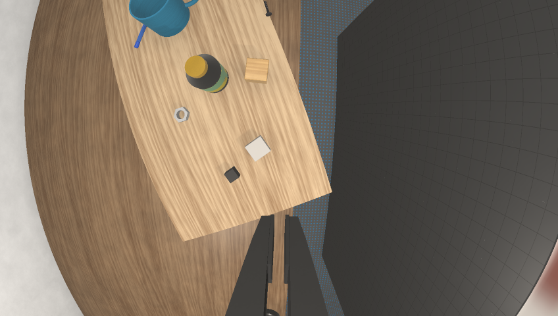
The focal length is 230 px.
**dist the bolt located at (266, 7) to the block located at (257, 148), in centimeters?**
26.8 cm

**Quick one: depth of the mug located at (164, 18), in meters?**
0.291 m

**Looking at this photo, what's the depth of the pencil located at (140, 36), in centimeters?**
35.1 cm

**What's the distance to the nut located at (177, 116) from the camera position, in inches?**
15.4 in

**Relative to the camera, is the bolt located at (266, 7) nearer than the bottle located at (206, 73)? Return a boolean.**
False

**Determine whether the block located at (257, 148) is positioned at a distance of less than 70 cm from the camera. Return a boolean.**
True

